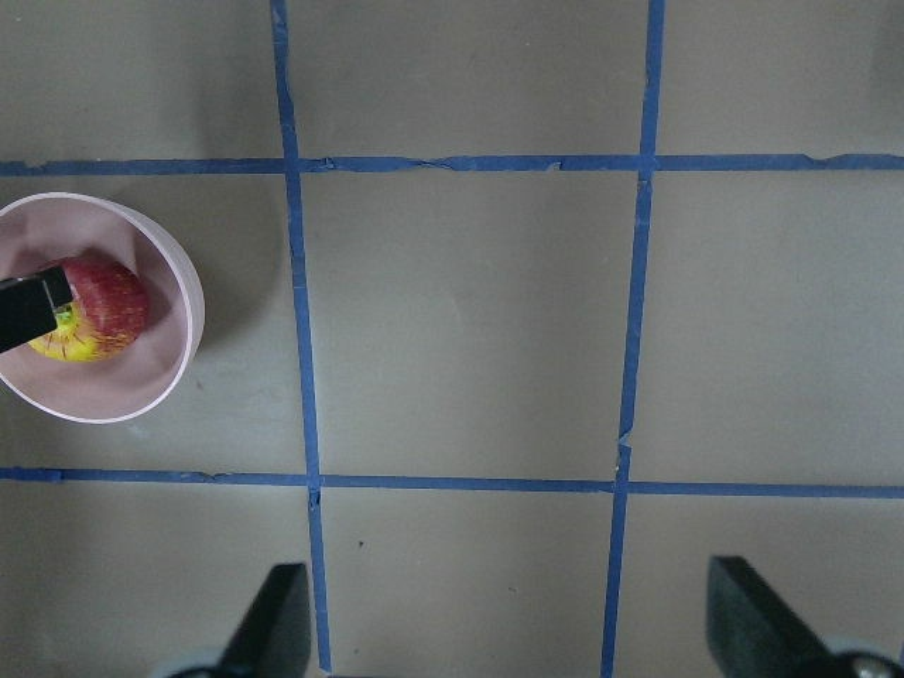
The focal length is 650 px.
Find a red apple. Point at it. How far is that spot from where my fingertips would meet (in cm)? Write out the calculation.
Where the fingertips would meet: pixel (504, 580), depth ≈ 16.0 cm
Red apple: pixel (105, 318), depth ≈ 41.5 cm
Forward = object depth - fingertip depth = 41.5 - 16.0 = 25.5 cm
Right of the fingertips ≈ -23.7 cm
Down from the fingertips ≈ -7.0 cm
Total distance = √(forward² + right² + down²) = √(25.5² + (-23.7)² + (-7.0)²) = 35.5 cm
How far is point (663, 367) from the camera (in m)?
0.468
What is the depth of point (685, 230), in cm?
44.0
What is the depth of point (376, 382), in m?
0.483
